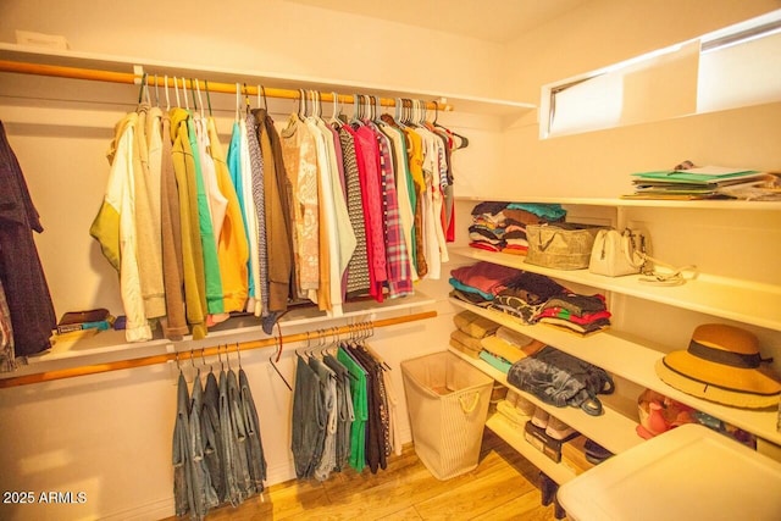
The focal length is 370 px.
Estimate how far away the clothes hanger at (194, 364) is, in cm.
177.1
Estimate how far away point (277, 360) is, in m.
1.982
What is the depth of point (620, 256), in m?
1.623
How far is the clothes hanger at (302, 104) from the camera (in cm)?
157.6
